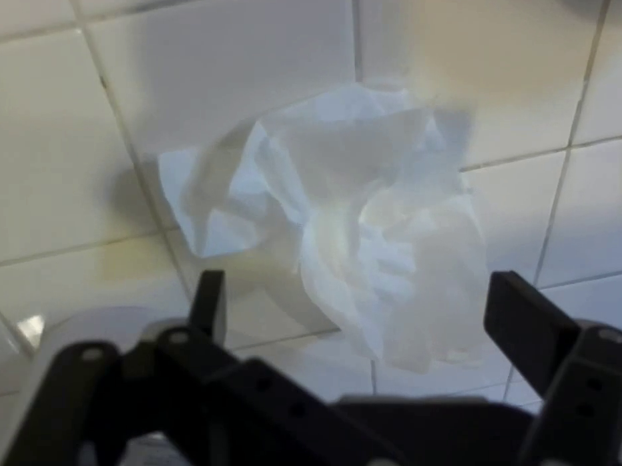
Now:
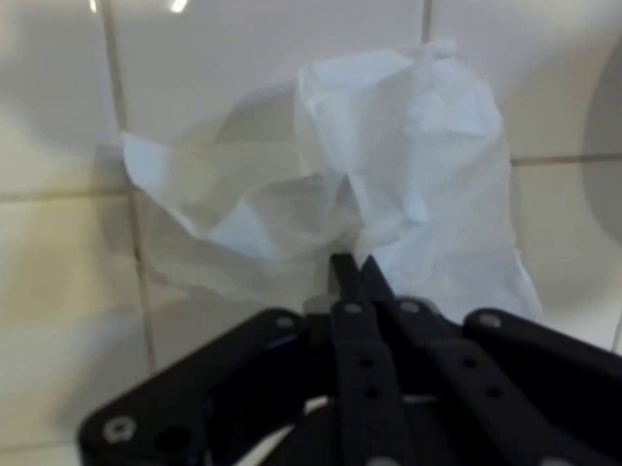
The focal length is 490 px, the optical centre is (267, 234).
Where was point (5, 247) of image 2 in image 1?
out of view
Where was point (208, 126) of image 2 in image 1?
out of view
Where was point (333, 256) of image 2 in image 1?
moved
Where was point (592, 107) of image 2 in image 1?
out of view
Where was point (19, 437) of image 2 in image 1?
[50, 245]
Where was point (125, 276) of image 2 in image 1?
[97, 103]
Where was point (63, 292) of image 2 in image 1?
[49, 123]
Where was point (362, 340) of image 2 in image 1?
on the gripper
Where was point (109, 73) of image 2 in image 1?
out of view
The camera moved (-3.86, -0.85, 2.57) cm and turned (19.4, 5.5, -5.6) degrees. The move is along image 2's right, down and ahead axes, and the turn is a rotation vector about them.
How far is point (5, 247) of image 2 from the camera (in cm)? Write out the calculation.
In image 1: out of view, so can't triangulate
Estimated depth ≈ 18.3 cm
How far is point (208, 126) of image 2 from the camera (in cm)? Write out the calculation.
In image 1: out of view, so can't triangulate
Estimated depth ≈ 17.8 cm
